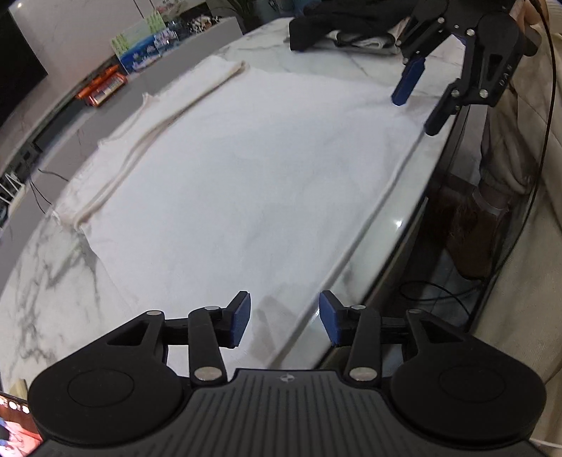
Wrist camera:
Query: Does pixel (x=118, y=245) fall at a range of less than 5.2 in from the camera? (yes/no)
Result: no
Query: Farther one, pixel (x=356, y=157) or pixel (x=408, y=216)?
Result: pixel (x=356, y=157)
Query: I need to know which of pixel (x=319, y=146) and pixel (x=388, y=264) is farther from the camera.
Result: pixel (x=319, y=146)
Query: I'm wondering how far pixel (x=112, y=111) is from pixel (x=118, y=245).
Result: 52.3 in
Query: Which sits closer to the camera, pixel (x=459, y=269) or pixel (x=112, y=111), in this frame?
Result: pixel (x=459, y=269)
